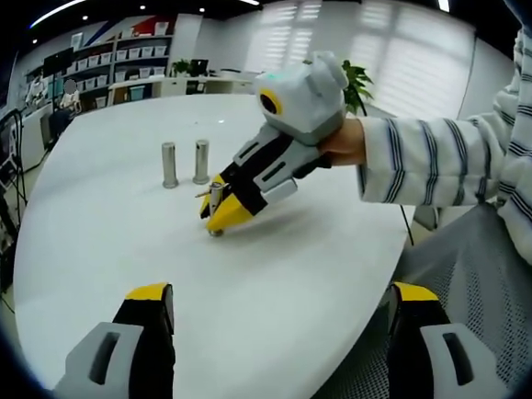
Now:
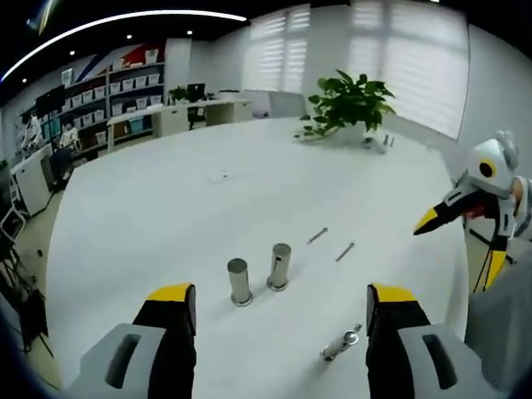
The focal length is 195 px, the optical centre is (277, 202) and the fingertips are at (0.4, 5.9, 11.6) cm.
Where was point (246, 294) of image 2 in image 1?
[173, 177]
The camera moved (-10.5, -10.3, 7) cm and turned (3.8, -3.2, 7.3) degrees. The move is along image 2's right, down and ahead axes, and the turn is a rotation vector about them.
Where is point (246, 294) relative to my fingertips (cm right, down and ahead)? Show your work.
In image 1: (173, 177)
Lens distortion: too large to triangulate
Depth ≈ 19.6 cm
Right of the camera ≈ -3.4 cm
Down from the camera ≈ 10.2 cm
Offset = (right, down, depth) − fingertips = (-3.4, 10.2, 19.6) − (0.4, 5.9, 11.6) = (-3.8, 4.3, 8.0) cm
If I closed now, would that point be between the fingertips? no
